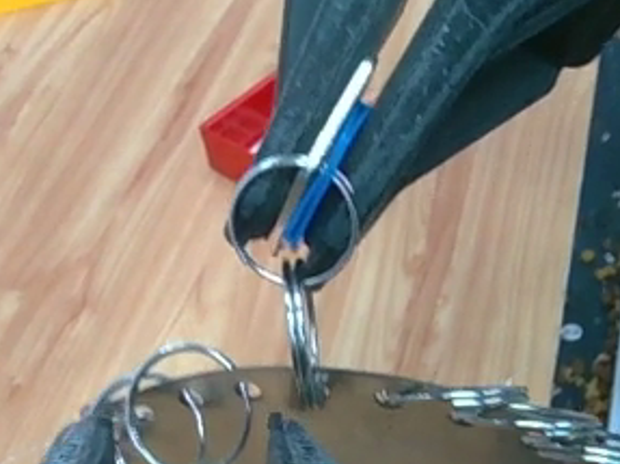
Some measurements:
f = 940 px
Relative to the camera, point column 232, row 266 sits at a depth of 51.1 cm.
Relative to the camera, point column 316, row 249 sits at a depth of 13.2 cm.
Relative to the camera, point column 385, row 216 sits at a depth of 52.1 cm.
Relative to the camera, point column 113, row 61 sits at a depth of 68.3 cm.
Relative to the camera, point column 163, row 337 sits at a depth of 48.0 cm.
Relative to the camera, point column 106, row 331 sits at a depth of 48.7 cm.
